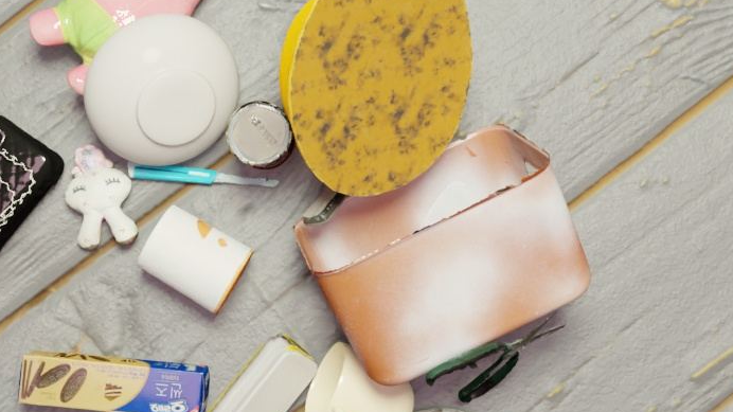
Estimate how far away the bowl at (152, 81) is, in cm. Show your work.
Endpoints: (83, 89), (240, 89)
Real size ≈ 17.1 cm
Apparent size = 240 - 83 = 157 px
Focal length ≈ 970 px
Depth = focal length · real size / apparent size = 970 · 17.1 / 157 = 105.6 cm
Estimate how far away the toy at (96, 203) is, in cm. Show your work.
Endpoints: (79, 147), (95, 249)
Real size ≈ 11.8 cm
Apparent size = √((95 - 79)² + (249 - 147)²) = 103 px
Depth = focal length · real size / apparent size = 970 · 11.8 / 103 = 111.1 cm
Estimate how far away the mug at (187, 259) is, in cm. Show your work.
Endpoints: (150, 232), (236, 284)
Real size ≈ 11.2 cm
Apparent size = √((236 - 150)² + (284 - 232)²) = 100 px
Depth = focal length · real size / apparent size = 970 · 11.2 / 100 = 108.6 cm
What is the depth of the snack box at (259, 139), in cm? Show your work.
Endpoints: (225, 134), (292, 134)
Real size ≈ 7.4 cm
Apparent size = 292 - 225 = 67 px
Depth = focal length · real size / apparent size = 970 · 7.4 / 67 = 107.1 cm
